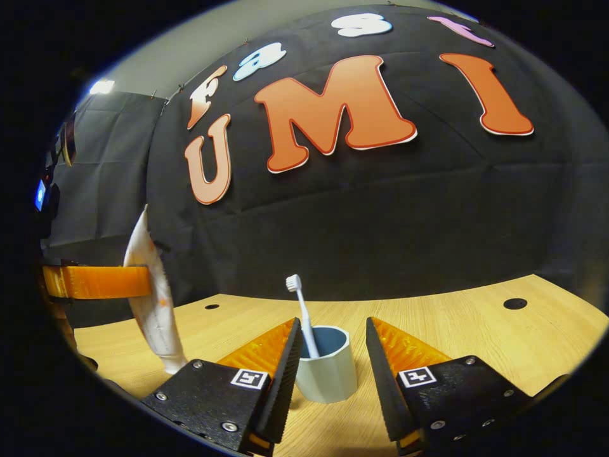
Input: The pale blue cup @ column 327, row 365 is how far from the wooden desktop @ column 480, row 343?
Output: about 21.3 cm
Input: What's the depth to the wooden desktop @ column 480, row 343?
Output: about 14.5 cm
Input: Need the camera-distance difference: the surface at column 404, row 295 minus the pale blue cup @ column 327, row 365.
Output: about 26.4 cm
Input: How far are the surface at column 497, row 202 and the surface at column 381, row 173 from each other?
Output: about 25.1 cm
Input: the depth at the surface at column 240, row 192?
Output: about 55.3 cm
Input: Camera-to-surface at column 497, row 202 range?
Output: about 25.6 cm
Input: Tell me the distance from the viewpoint to the surface at column 433, row 353.
Output: about 7.1 cm
